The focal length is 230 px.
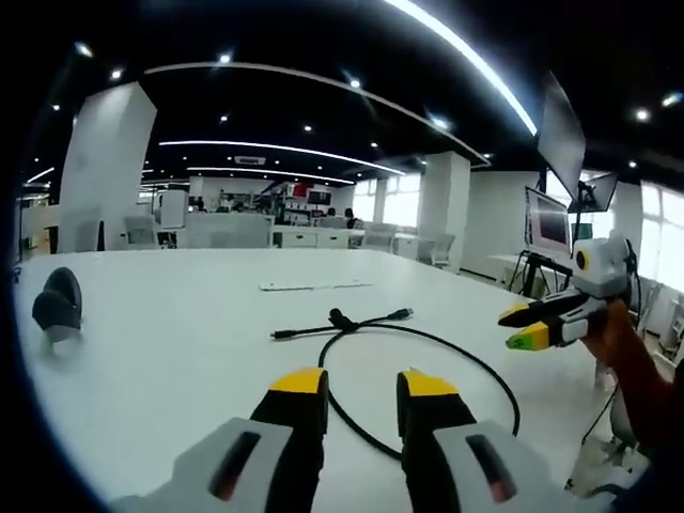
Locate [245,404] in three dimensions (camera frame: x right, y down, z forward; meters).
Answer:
(-0.106, 0.134, 0.163)

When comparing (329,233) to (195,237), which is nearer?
(195,237)

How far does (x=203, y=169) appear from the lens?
4936 millimetres

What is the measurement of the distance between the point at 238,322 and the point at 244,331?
0.108ft

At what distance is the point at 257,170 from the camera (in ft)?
18.487

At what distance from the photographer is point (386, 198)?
641.5cm

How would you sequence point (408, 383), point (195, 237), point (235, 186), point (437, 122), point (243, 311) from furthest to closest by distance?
1. point (235, 186)
2. point (437, 122)
3. point (195, 237)
4. point (243, 311)
5. point (408, 383)

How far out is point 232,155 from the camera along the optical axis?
16.745ft

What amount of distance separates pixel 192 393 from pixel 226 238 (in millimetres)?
1053

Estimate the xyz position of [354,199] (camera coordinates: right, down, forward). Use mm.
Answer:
(-85, -1871, 6455)

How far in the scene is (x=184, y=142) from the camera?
3303 millimetres

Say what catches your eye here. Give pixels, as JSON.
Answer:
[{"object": "dark mouse", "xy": [59, 305]}, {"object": "looped black cable", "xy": [428, 353]}, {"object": "desk", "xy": [160, 342]}]

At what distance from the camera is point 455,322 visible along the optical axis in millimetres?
408

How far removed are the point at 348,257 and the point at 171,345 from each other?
0.856 meters

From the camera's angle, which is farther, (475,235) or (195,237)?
(475,235)

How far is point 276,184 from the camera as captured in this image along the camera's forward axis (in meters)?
6.001

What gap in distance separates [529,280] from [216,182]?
7.138m

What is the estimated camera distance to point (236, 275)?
556 mm
